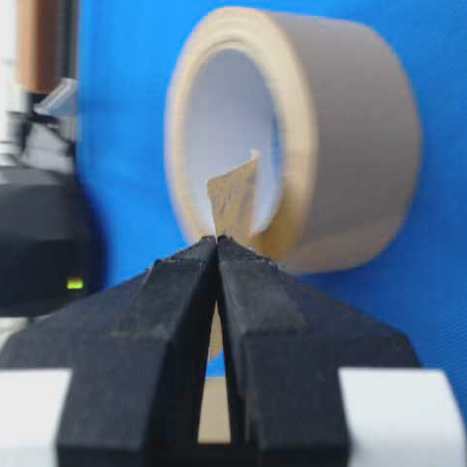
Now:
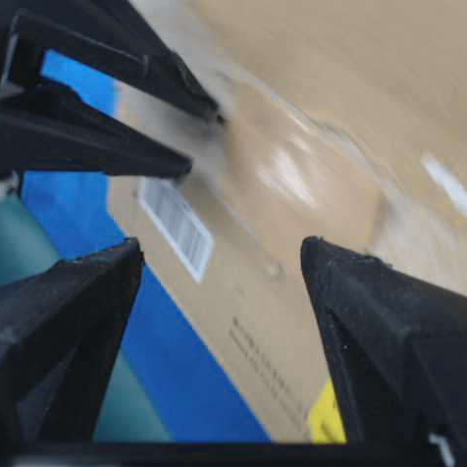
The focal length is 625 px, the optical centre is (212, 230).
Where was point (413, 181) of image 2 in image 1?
out of view
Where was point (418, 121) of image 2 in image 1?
out of view
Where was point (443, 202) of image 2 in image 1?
out of view
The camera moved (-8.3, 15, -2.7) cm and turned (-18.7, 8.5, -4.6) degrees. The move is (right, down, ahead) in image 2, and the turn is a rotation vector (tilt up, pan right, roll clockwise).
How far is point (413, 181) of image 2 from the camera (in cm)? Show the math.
In image 1: out of view, so can't triangulate
Depth ≈ 16.9 cm
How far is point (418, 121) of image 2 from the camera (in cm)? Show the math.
In image 1: out of view, so can't triangulate
Depth ≈ 16.4 cm
